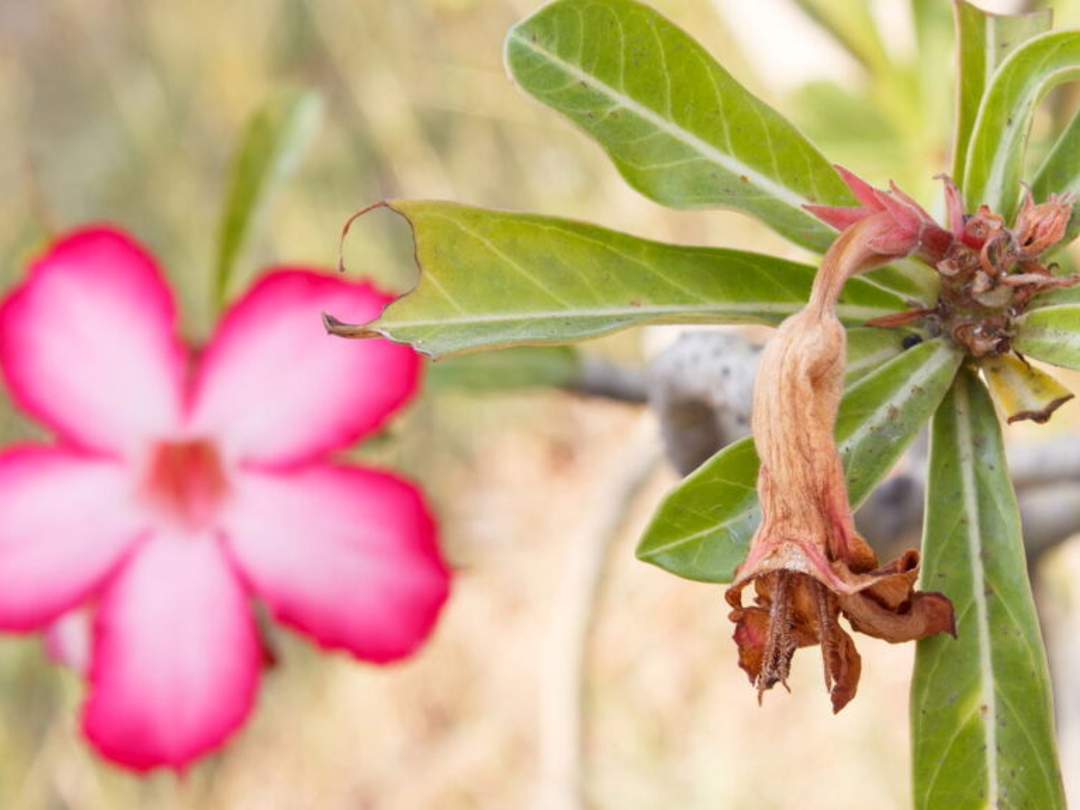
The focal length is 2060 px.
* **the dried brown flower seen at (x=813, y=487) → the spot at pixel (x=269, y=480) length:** 5 inches
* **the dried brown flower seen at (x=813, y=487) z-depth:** 7 inches
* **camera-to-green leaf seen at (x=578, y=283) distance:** 8 inches
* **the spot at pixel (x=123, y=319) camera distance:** 11 inches
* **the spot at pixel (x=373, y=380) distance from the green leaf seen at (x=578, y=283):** 3 inches
